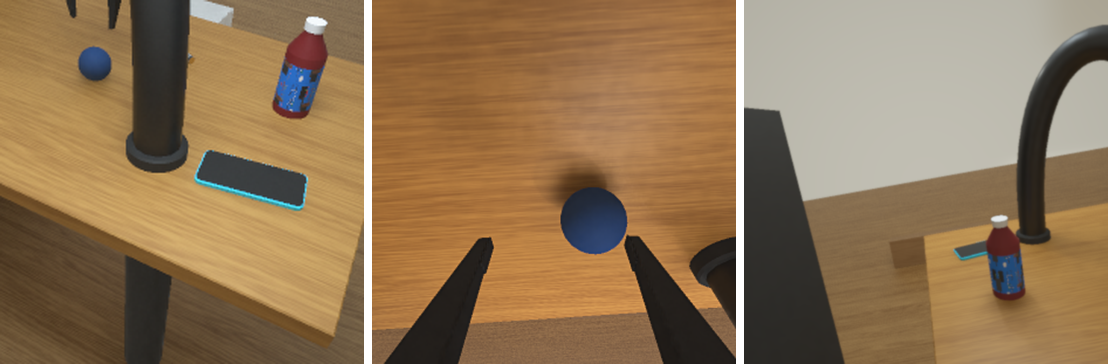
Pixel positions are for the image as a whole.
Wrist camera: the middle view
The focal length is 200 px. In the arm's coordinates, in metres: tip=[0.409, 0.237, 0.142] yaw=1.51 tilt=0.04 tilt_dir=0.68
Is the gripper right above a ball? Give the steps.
Ball: pixel (593, 220)
Where the gripper would land: (555, 165)
Gap right in the picture ≈ 0.026 m
Gap up in the picture ≈ -0.017 m
Picture right, in the arm's axes = (cos(yaw), sin(yaw)) = (cos(1.51), sin(1.51)) = (0.061, 0.998)
Picture up, in the arm's axes = (-sin(yaw), cos(yaw)) = (-0.998, 0.061)
Move = gap right · picture right + gap up · picture up = 0.026 · (0.061, 0.998) + (-0.017) · (-0.998, 0.061) = (0.019, 0.025) m
Goal = tip + move = (0.409, 0.237) + (0.019, 0.025) = (0.428, 0.262) m
Distance to move = √(0.019² + 0.025²) = 0.031 m
Lined up (within 0.02 m)? 0.031 ≥ 0.02, so no
